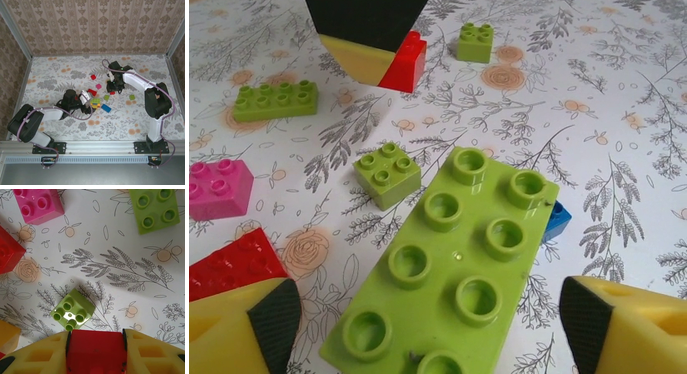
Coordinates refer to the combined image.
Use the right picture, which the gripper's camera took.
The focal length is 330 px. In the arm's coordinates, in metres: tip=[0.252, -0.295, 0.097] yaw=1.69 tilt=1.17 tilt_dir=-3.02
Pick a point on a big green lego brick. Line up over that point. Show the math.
Big green lego brick: pixel (454, 257)
Where the gripper would land: (429, 293)
Gap right in the image ≈ 0.008 m
Gap up in the image ≈ 0.011 m
Image right, in the arm's axes = (cos(yaw), sin(yaw)) = (cos(1.69), sin(1.69)) = (-0.119, 0.993)
Image up, in the arm's axes = (-sin(yaw), cos(yaw)) = (-0.993, -0.119)
Move = gap right × image right + gap up × image up = 0.008 × (-0.119, 0.993) + 0.011 × (-0.993, -0.119) = (-0.012, 0.007) m
Goal = tip + move = (0.252, -0.295) + (-0.012, 0.007) = (0.240, -0.288) m
Length of the move = √((-0.012)² + 0.007²) = 0.014 m
Lined up to begin with (within 0.02 m)? 0.014 < 0.02, so yes
